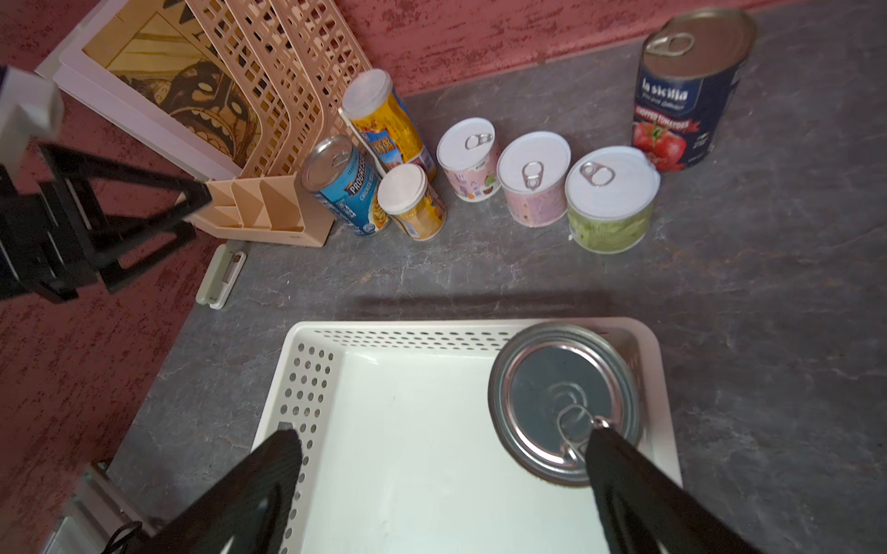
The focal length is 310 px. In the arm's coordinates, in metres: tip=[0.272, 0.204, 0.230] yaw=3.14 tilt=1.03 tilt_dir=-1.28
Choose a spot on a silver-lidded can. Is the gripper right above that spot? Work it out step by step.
Silver-lidded can: at (561, 379)
Spot straight below the gripper: (520, 452)
Error right in the image ≈ 0.030 m
Error up in the image ≈ 0.037 m
Image right, in the arm's axes = (cos(yaw), sin(yaw)) = (cos(3.14), sin(3.14)) = (-1.000, 0.002)
Image up, in the arm's axes = (-sin(yaw), cos(yaw)) = (-0.002, -1.000)
Move = error right * image right + error up * image up = 0.030 * (-1.000, 0.002) + 0.037 * (-0.002, -1.000) = (-0.030, -0.037) m
New position = tip + move = (0.272, 0.204) + (-0.030, -0.037) = (0.242, 0.167) m
Length of the move = sqrt((-0.030)^2 + (-0.037)^2) = 0.048 m
Lined up (within 0.02 m)? 0.048 >= 0.02, so no
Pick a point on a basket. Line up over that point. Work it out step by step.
Basket: at (411, 479)
Spot straight below the gripper: (520, 452)
Error right in the image ≈ -0.132 m
Error up in the image ≈ -0.022 m
Image right, in the arm's axes = (cos(yaw), sin(yaw)) = (cos(3.14), sin(3.14)) = (-1.000, 0.002)
Image up, in the arm's axes = (-sin(yaw), cos(yaw)) = (-0.002, -1.000)
Move = error right * image right + error up * image up = -0.132 * (-1.000, 0.002) + (-0.022) * (-0.002, -1.000) = (0.132, 0.022) m
New position = tip + move = (0.272, 0.204) + (0.132, 0.022) = (0.404, 0.226) m
Length of the move = sqrt(0.132^2 + 0.022^2) = 0.134 m
Lined up before moving (within 0.02 m)? 0.134 >= 0.02, so no
